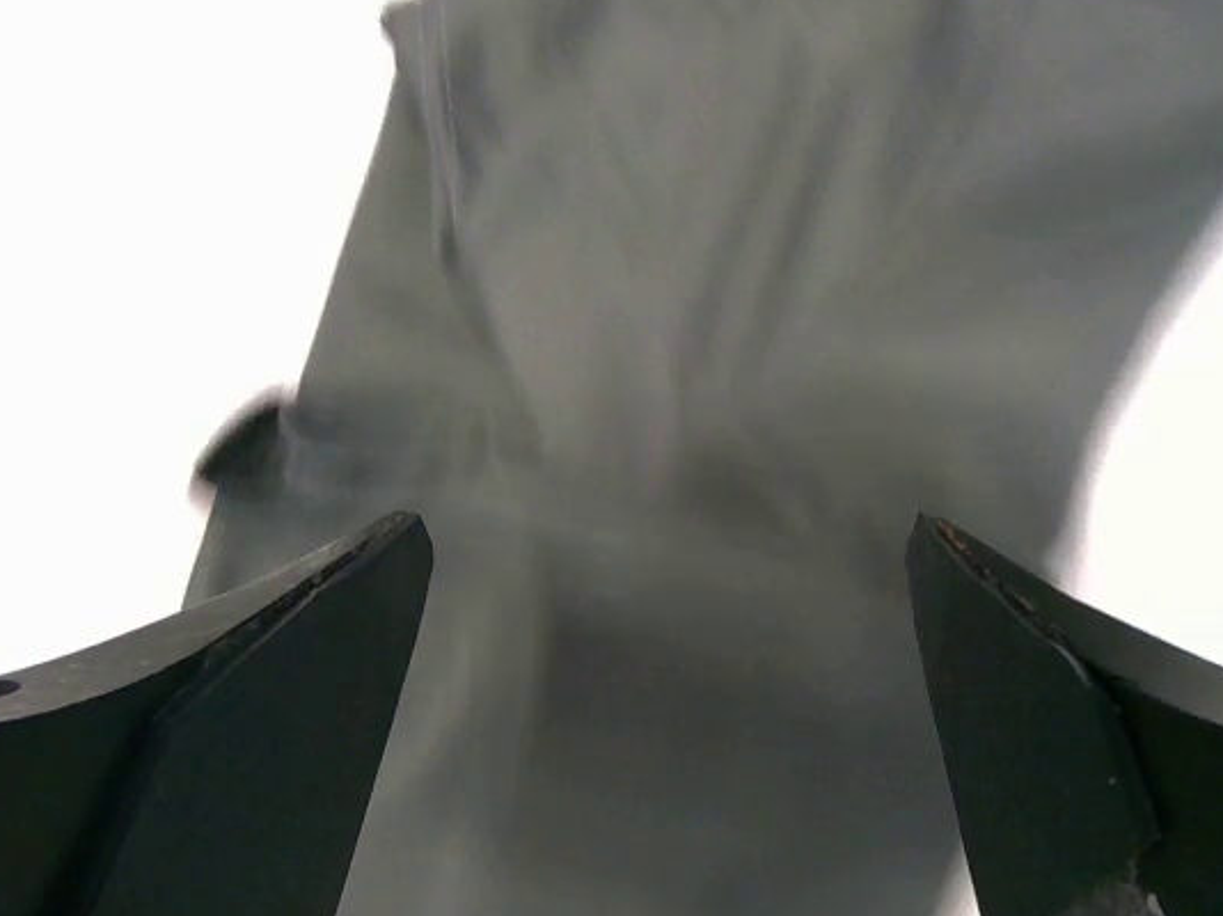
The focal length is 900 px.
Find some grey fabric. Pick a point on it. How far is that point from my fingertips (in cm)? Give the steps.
Where the fingertips would meet: at (665, 539), depth ≈ 14.9 cm
Grey fabric: at (786, 198), depth ≈ 22.3 cm
Forward = object depth − fingertip depth = 22.3 − 14.9 = 7.4 cm
Right of the fingertips ≈ 2.7 cm
Down from the fingertips ≈ -7.7 cm
Straight-line distance = √(forward² + right² + down²) = √(7.4² + 2.7² + (-7.7)²) = 11.0 cm
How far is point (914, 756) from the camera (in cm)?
21.4
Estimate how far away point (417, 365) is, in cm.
23.7
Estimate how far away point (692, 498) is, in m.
0.225
